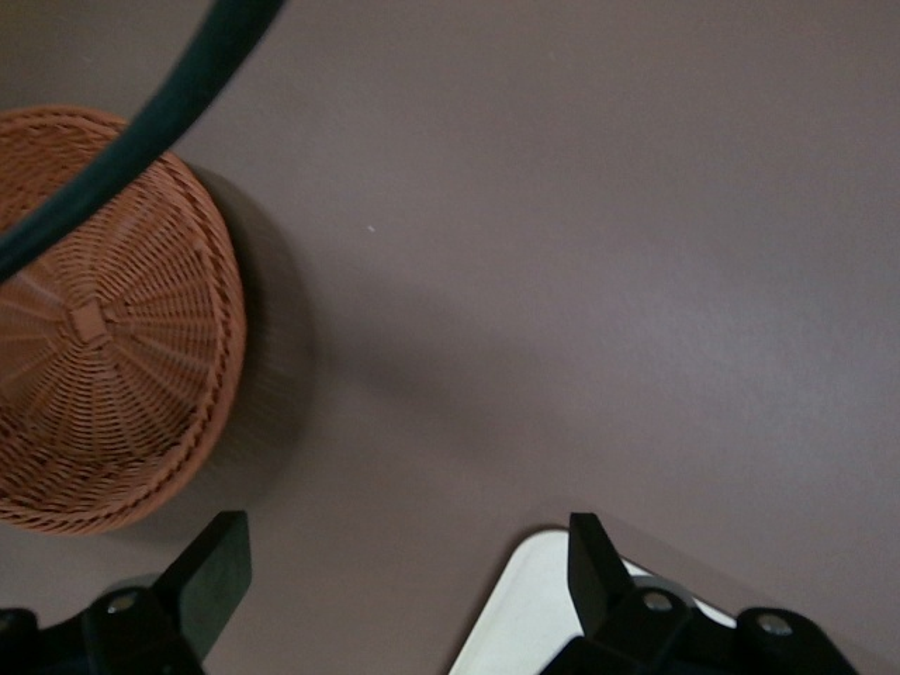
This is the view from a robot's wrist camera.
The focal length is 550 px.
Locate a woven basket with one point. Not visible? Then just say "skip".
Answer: (x=99, y=352)
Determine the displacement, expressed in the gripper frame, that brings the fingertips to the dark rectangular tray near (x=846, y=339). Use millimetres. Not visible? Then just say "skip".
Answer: skip
